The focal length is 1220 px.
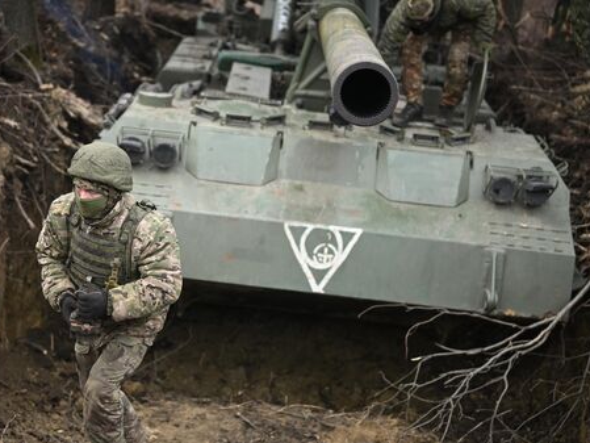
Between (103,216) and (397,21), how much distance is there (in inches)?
122

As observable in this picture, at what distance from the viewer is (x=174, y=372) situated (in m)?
7.52

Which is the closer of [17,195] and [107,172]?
[107,172]

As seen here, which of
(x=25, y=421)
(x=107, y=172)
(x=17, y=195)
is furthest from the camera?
(x=17, y=195)

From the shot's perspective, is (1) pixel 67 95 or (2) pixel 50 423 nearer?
(2) pixel 50 423

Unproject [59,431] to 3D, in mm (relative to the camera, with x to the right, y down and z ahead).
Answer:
(-1219, 1089, 6346)

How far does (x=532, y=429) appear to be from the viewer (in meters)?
6.99

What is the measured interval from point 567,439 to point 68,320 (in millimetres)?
3119

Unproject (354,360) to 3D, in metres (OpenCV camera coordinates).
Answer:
(0.37, 0.88, 7.71)

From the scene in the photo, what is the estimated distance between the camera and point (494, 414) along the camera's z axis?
5944 millimetres

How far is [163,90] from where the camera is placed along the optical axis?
8.27m

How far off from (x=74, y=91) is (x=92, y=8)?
7.98ft

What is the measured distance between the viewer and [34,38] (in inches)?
340

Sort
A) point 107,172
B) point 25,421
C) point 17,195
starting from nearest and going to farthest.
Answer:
point 107,172 → point 25,421 → point 17,195

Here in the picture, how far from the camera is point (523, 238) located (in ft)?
21.7

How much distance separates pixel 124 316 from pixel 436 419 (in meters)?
2.93

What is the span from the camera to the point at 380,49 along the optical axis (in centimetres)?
755

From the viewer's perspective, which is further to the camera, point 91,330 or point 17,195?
point 17,195

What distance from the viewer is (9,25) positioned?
27.9ft

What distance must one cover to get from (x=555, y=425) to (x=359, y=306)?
4.21 feet

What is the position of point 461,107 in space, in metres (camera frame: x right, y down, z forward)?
(1.09, -0.75, 8.01)

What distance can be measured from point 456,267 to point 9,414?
8.03 ft

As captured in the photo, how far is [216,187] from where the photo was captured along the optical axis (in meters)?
6.69
